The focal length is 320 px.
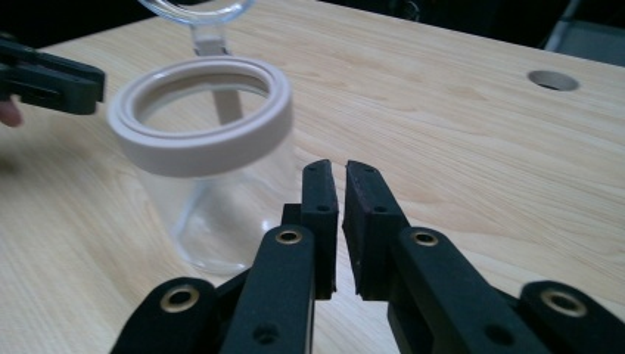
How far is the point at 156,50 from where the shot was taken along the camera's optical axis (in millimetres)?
418

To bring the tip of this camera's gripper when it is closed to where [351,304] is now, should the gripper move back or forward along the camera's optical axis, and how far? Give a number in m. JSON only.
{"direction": "forward", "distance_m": 0.053}

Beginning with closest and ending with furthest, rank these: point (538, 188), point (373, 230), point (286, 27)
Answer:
point (373, 230), point (538, 188), point (286, 27)

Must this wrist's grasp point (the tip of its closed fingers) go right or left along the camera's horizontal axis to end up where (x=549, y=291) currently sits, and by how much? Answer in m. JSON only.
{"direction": "right", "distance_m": 0.032}

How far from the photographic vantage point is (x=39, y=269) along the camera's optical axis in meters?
0.18

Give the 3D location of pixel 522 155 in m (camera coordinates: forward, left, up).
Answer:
(0.252, -0.167, 0.017)

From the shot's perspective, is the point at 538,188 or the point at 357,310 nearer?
the point at 357,310

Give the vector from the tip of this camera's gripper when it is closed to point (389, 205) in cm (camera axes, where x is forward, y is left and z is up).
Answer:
(-3.4, -1.0, -0.1)

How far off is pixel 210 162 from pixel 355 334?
4.18 inches

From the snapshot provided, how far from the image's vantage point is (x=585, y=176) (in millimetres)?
234

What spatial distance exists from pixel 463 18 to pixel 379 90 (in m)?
1.44

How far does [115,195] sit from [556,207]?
0.30 meters

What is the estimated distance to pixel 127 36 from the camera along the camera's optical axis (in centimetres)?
46.0

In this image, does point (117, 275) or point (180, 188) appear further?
point (117, 275)

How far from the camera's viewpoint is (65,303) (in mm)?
168

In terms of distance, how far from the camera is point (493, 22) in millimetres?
1328

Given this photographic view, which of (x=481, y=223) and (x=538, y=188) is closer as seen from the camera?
(x=481, y=223)

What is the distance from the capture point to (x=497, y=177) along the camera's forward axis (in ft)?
0.77

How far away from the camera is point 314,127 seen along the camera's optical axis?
0.28 meters

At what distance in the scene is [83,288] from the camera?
0.569 feet

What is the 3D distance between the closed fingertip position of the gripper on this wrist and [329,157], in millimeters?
143

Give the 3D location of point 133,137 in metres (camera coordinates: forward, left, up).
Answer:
(0.120, 0.067, 0.015)

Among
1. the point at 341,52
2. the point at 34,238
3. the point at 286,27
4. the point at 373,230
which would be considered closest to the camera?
the point at 373,230

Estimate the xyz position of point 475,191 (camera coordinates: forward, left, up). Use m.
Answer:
(0.224, -0.115, -0.010)

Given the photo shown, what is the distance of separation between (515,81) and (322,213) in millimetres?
359

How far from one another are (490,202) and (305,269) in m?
0.20

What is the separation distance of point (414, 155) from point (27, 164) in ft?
1.01
